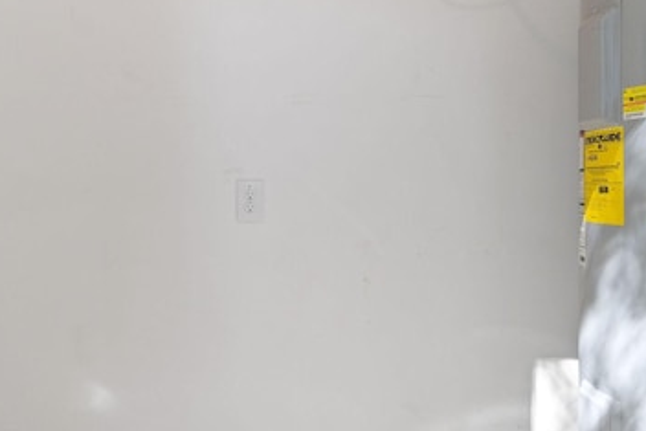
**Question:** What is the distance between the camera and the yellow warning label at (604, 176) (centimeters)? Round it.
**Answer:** 129 cm

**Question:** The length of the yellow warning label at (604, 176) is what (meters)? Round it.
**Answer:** 0.19 m

